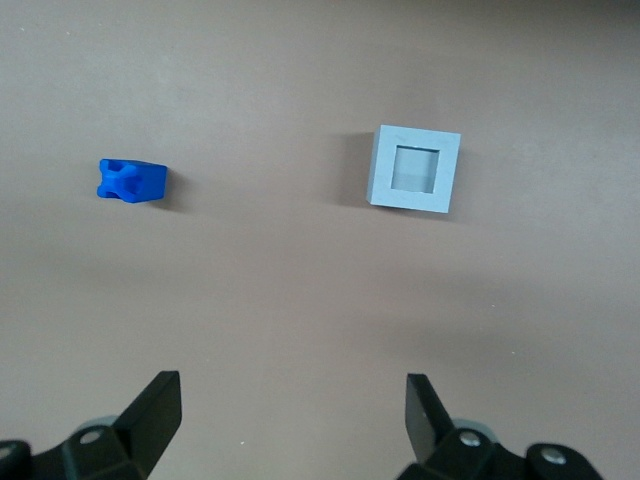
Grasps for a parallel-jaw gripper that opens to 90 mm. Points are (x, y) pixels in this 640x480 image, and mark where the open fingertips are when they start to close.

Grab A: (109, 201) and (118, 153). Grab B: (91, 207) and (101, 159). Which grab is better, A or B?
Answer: A

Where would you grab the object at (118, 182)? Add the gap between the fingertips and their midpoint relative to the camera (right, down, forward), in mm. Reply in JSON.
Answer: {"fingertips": [[126, 210], [133, 151]], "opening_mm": 75, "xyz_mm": [-245, -75, 482]}

